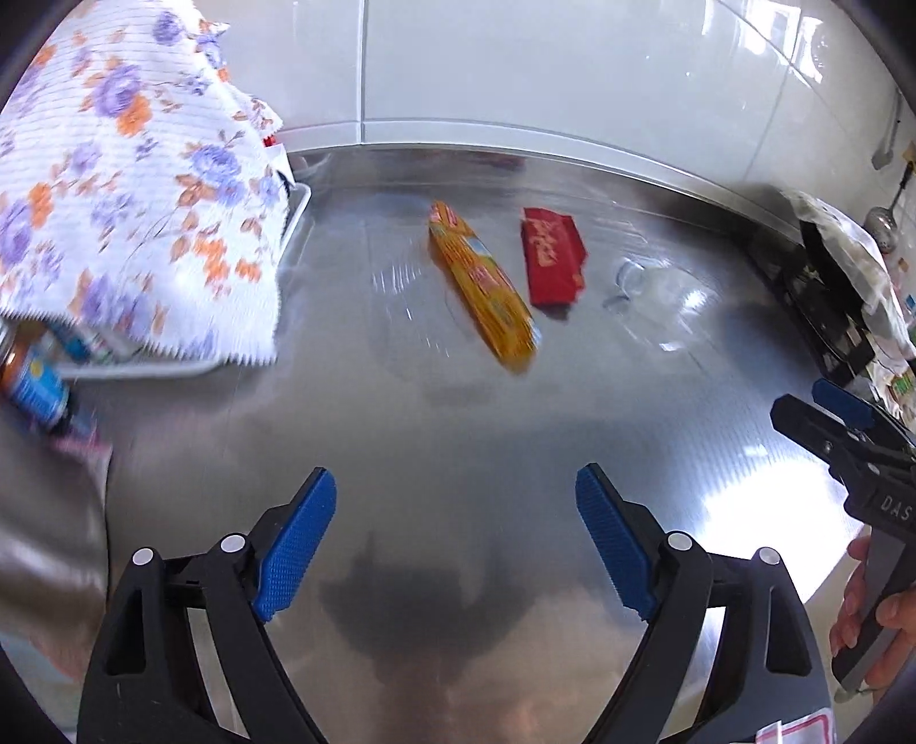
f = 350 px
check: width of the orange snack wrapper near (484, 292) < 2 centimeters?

nope

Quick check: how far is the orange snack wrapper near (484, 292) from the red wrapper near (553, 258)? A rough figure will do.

I'd say 3 inches.

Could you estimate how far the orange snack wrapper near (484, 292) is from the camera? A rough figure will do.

Close to 9 inches.

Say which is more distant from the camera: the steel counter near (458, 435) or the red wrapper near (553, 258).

The red wrapper.

